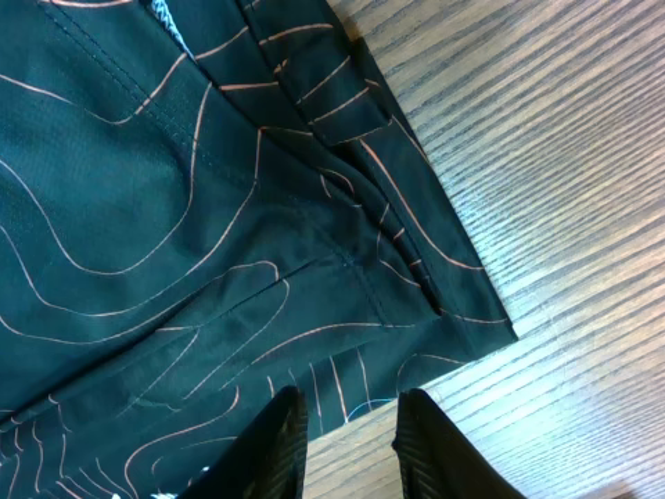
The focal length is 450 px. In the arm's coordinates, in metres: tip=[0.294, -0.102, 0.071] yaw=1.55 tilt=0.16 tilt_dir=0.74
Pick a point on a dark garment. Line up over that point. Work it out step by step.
Dark garment: at (193, 248)
Going straight down, the gripper lands at: (328, 244)
Gap right in the picture ~ -0.046 m
Gap up in the picture ~ 0.000 m
Picture right, in the arm's axes = (cos(yaw), sin(yaw)) = (cos(1.55), sin(1.55)) = (0.021, 1.000)
Picture up, in the arm's axes = (-sin(yaw), cos(yaw)) = (-1.000, 0.021)
Move = gap right * picture right + gap up * picture up = -0.046 * (0.021, 1.000) + 0.000 * (-1.000, 0.021) = (-0.001, -0.046) m
Target = tip + move = (0.294, -0.102) + (-0.001, -0.046) = (0.293, -0.148) m
Length of the move = sqrt((-0.001)**2 + (-0.046)**2) = 0.046 m
Lined up already (within 0.02 m)? 0.046 >= 0.02, so no
